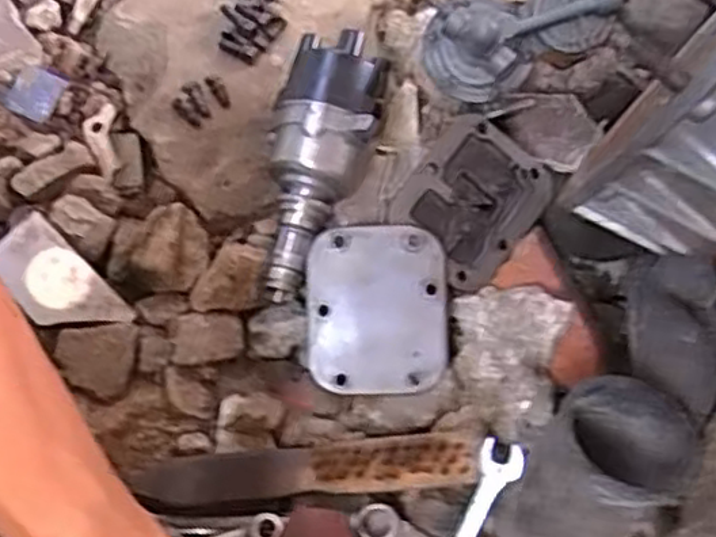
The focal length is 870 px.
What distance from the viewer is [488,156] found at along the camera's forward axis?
63.6 cm

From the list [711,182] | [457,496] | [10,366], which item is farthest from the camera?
[457,496]

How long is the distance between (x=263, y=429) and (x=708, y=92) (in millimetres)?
361

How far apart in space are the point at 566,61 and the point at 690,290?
8.30 inches

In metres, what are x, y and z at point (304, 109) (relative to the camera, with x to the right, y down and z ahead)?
(-0.037, -0.109, 0.594)

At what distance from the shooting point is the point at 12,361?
0.986 ft

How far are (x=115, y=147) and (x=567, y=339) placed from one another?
353 mm

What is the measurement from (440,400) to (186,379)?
0.580ft

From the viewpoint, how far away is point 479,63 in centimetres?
61.7

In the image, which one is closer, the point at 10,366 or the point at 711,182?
the point at 10,366

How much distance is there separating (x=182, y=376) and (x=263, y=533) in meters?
0.130

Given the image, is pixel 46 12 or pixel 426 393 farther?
pixel 46 12

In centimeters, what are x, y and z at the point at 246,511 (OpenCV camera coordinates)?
(-7.0, 15.3, 54.9)

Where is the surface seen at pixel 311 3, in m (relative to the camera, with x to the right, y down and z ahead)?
(-0.037, -0.208, 0.681)

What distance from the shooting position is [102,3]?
688 millimetres

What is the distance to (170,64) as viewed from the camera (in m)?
0.657

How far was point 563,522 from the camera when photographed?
50.6 cm

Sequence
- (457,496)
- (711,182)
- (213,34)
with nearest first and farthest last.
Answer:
(711,182) < (457,496) < (213,34)

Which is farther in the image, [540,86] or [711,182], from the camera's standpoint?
[540,86]

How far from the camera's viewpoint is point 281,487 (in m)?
0.549

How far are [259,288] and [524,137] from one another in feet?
0.776

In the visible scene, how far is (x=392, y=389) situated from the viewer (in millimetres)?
588

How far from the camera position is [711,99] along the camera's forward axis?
0.333 m
